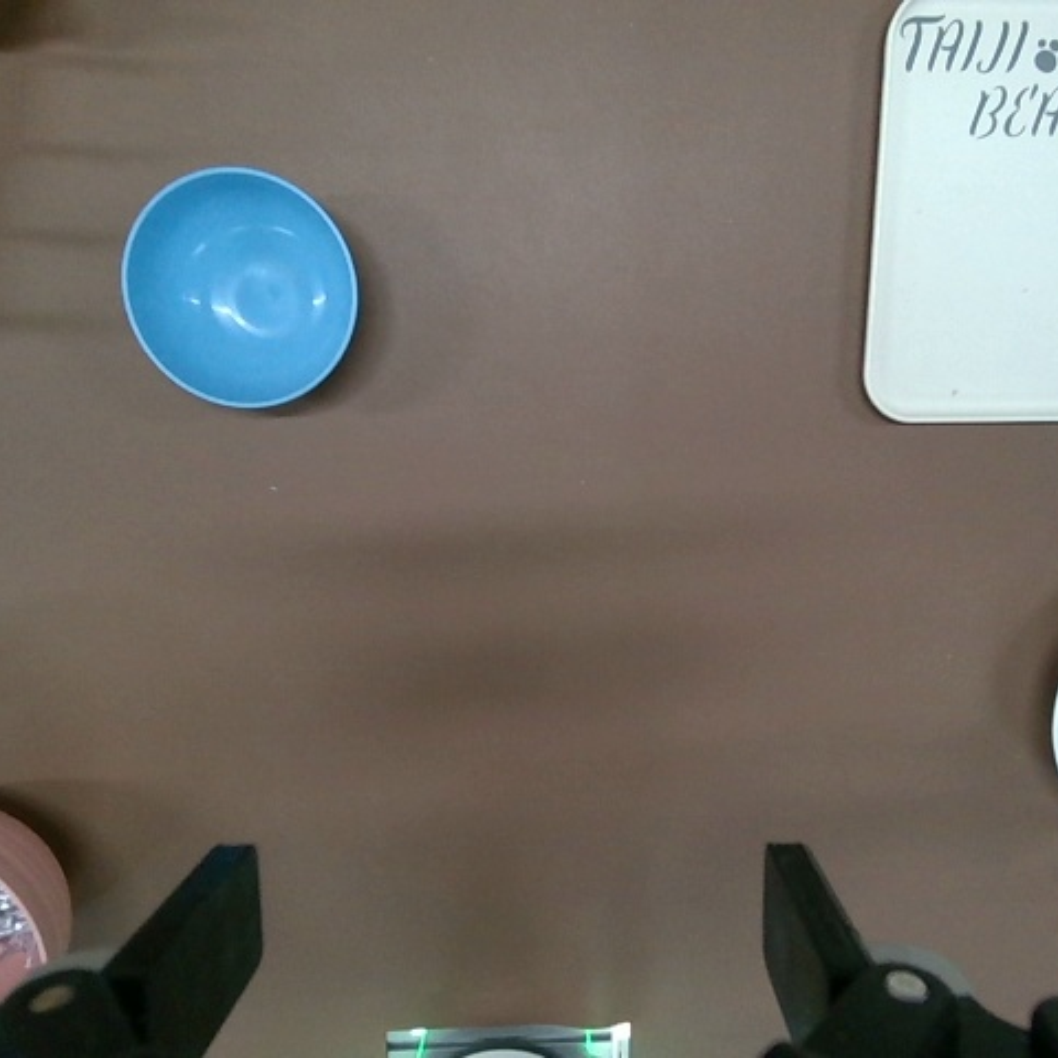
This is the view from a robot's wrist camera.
Q1. From this photo, how wide is the blue bowl near [236, 265]?
Options: 28 mm | 131 mm | 60 mm | 13 mm
A1. 131 mm

